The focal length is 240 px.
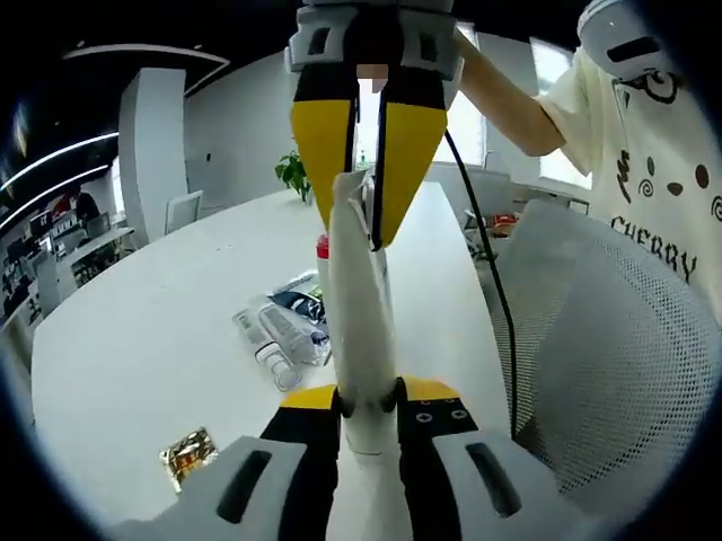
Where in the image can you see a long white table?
(147, 338)

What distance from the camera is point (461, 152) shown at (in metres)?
2.127

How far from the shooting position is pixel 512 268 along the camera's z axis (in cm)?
29.3

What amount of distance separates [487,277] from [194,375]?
44.0cm

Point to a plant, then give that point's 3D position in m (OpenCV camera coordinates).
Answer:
(293, 175), at (-0.334, -0.433, 1.001)

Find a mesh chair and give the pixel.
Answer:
(615, 338)

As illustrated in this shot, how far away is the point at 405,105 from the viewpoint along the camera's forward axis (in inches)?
2.46

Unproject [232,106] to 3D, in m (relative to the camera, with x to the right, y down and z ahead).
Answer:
(-1.767, -2.156, 2.230)

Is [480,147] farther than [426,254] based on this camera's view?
Yes

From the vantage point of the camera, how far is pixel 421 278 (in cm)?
38.6

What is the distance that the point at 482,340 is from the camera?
9.73 inches

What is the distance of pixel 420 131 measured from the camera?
0.064 metres

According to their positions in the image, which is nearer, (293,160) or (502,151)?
(293,160)

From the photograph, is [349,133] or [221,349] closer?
[349,133]

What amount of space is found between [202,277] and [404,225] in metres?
0.533

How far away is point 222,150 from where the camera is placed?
2488 millimetres

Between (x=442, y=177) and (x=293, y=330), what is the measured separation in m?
2.366

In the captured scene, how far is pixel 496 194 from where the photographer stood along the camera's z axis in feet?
5.600

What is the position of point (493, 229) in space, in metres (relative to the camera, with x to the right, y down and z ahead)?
(0.966, -0.304, 1.612)

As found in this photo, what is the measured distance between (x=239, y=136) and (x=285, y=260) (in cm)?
295.0
